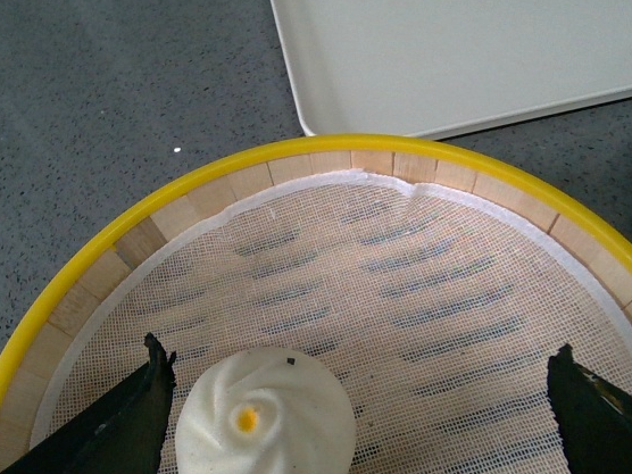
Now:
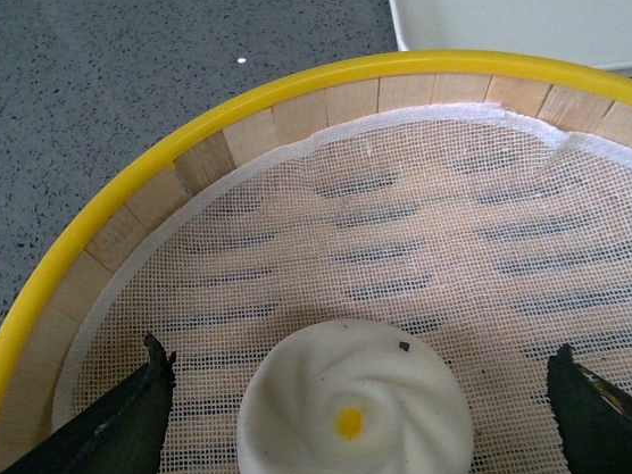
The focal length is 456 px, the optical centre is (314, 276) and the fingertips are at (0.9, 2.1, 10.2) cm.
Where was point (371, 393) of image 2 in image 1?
[263, 397]
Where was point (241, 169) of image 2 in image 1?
[171, 243]
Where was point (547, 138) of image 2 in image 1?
[402, 189]
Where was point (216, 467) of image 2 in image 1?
out of view
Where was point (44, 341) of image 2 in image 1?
[20, 397]
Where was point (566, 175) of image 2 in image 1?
[425, 215]
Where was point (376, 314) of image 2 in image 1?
[287, 343]
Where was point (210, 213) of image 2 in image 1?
[151, 280]
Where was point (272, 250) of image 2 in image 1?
[203, 303]
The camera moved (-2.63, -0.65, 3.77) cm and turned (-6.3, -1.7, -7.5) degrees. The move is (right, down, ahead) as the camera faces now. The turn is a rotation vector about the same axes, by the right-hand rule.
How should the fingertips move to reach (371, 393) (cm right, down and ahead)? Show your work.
Same point in image 1: (263, 397)
Lens distortion: small
With the camera's turn undone = (263, 397) rotated by (6.3, 1.7, 7.5) degrees = (266, 338)
Shift in x = 266 - 371 = -105 px
Pixels from centre = 266 - 314 = -48 px
Depth = (focal length × move right - pixels from centre × move ahead) / shift = (456 × (-2.63) - (-48) × 3.77) / (-105) = (-1199.28 - (-180.96)) / (-105) = -1018.32 / (-105) = 9.7 cm
Right of the camera = (x - centre x) × depth / focal length = (371 - 314) × 9.7 / 456 = 1.2 cm
Down from the camera = (y - centre y) × depth / focal length = (393 - 276) × 9.7 / 456 = 2.5 cm
From the fingertips = (right, down, depth) - fingertips = (1.2, 2.5, 9.7) - (0.9, 2.1, 10.2) = (0.3, 0.4, -0.5) cm
Between the fingers? yes
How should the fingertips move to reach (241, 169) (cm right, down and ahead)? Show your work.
Same point in image 1: (171, 243)
Lens distortion: small
With the camera's turn undone = (171, 243) rotated by (6.3, 1.7, 7.5) degrees = (192, 175)
Shift in x = 192 - 241 = -49 px
Pixels from centre = 192 - 314 = -122 px
Depth = (focal length × move right - pixels from centre × move ahead) / shift = (456 × (-2.63) - (-122) × 3.77) / (-49) = (-1199.28 - (-459.94)) / (-49) = -739.34 / (-49) = 15.1 cm
Right of the camera = (x - centre x) × depth / focal length = (241 - 314) × 15.1 / 456 = -2.4 cm
Down from the camera = (y - centre y) × depth / focal length = (169 - 276) × 15.1 / 456 = -3.5 cm
From the fingertips = (right, down, depth) - fingertips = (-2.4, -3.5, 15.1) - (0.9, 2.1, 10.2) = (-3.3, -5.6, 4.9) cm
Between the fingers? no
